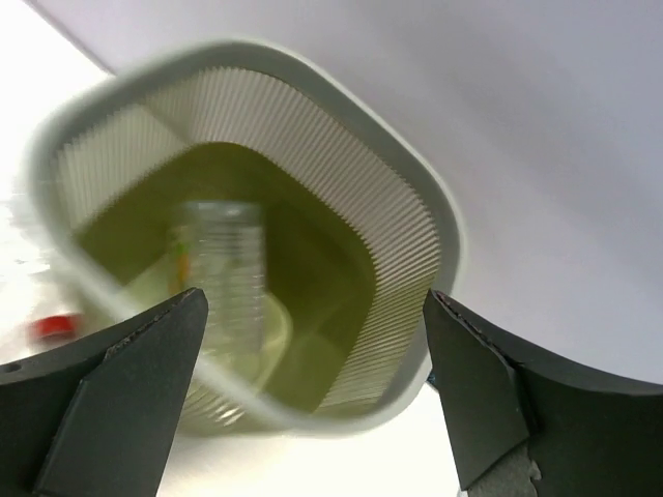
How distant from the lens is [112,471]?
0.09 meters

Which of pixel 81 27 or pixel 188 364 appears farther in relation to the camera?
pixel 81 27

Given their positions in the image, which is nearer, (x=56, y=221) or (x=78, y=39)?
(x=56, y=221)

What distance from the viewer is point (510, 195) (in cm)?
42.4

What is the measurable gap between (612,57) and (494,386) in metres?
0.34

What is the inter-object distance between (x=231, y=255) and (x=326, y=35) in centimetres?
24.3

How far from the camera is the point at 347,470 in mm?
500

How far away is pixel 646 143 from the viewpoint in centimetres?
33.6

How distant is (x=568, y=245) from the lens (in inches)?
16.84

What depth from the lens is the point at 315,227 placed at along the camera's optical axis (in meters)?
0.43

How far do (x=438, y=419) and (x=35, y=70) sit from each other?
2.457ft

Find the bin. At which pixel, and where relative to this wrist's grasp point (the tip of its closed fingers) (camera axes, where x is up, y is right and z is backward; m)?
(409, 223), offset (0.045, 0.076, -0.213)

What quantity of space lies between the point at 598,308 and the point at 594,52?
10.96 inches

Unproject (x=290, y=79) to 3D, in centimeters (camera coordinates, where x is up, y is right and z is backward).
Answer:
(14.5, -3.4, -33.4)

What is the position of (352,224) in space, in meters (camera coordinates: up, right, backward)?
(0.031, 0.021, -0.406)

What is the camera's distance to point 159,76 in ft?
0.86

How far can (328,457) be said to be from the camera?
49.6 centimetres

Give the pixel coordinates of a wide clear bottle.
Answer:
[226, 285]

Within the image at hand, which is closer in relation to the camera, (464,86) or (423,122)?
(464,86)
